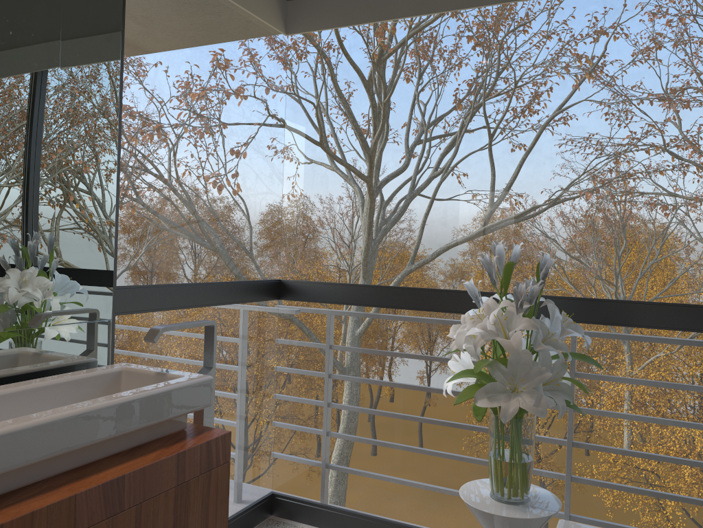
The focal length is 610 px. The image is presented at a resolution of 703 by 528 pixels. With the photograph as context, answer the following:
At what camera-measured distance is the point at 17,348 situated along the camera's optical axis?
5.29ft

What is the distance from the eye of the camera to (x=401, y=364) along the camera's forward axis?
4675 mm

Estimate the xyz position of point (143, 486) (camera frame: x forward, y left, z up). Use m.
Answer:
(1.40, 0.48, -0.53)

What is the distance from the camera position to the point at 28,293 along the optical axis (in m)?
1.62

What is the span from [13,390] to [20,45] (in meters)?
0.88

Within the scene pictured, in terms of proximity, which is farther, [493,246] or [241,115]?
[241,115]

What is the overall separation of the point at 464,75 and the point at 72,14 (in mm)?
3561

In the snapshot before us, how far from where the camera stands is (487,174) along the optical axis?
4599 mm

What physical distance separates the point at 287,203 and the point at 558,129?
7.80ft

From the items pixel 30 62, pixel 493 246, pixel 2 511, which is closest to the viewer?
pixel 2 511

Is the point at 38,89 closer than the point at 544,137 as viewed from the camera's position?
Yes

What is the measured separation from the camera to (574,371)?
5.56 metres

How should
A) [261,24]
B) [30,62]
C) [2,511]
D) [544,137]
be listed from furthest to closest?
1. [261,24]
2. [544,137]
3. [30,62]
4. [2,511]

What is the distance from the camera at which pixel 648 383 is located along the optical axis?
5.08m

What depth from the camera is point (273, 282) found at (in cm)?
274

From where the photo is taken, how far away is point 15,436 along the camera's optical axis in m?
1.18

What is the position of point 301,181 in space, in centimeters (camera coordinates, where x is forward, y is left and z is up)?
(537, 44, 67)

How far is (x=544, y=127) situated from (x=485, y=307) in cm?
1288

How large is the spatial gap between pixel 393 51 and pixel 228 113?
10.9 m

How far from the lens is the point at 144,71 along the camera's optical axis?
50.6 ft

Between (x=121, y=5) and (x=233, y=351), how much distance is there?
33609mm

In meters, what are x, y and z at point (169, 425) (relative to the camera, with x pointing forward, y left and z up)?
(1.63, 0.49, -0.45)

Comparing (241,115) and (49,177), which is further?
(241,115)
